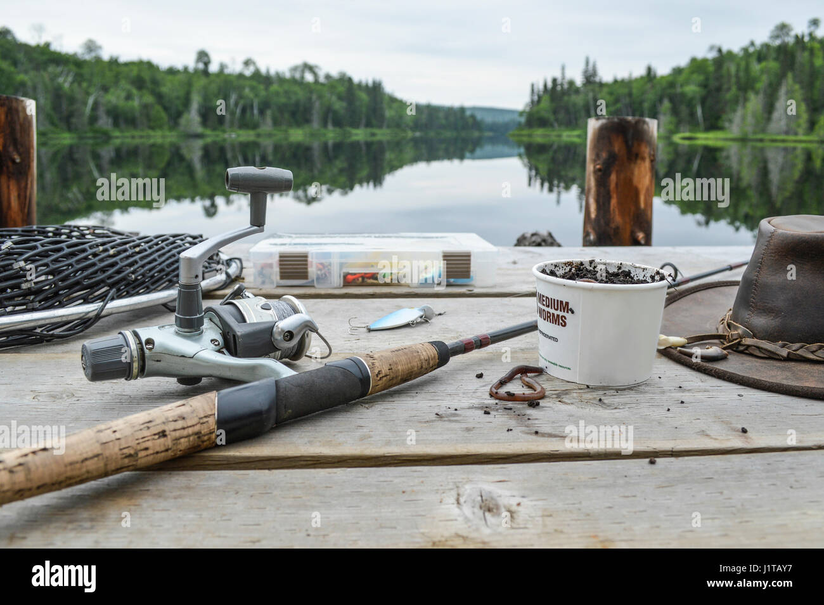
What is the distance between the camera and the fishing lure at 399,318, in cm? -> Around 81.5 centimeters.
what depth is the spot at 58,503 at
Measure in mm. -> Depth: 517 millimeters.
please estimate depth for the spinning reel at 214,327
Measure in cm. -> Somewhere near 64.7 centimeters.
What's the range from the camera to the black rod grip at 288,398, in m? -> That's 0.581 meters.
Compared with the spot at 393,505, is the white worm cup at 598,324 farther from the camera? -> Yes.
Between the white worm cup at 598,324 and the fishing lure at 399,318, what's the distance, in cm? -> roughly 21.6 centimeters
